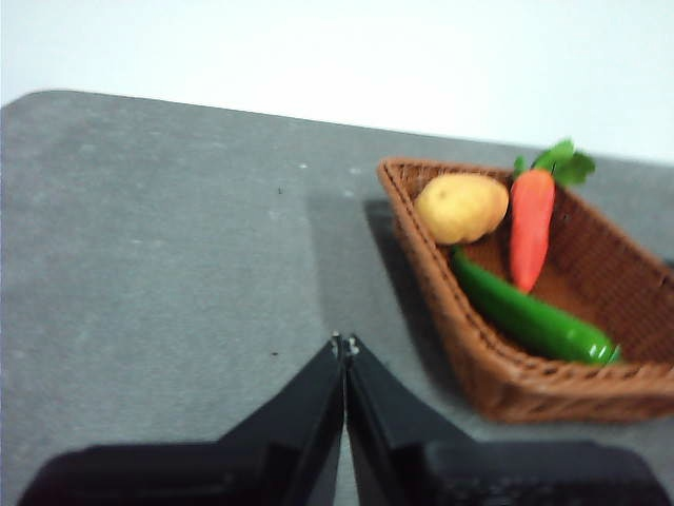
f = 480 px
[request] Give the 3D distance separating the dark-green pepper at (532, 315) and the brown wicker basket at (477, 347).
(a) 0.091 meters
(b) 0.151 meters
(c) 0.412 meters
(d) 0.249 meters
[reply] (a)
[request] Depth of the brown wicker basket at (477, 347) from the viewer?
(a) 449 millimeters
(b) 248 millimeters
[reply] (b)
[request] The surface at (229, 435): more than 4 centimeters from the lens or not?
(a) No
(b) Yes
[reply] (b)
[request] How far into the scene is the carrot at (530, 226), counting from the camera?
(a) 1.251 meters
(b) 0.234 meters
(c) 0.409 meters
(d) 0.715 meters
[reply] (c)
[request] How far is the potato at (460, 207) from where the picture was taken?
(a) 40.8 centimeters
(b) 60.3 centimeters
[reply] (a)
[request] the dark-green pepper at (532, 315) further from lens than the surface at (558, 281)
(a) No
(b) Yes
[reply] (a)
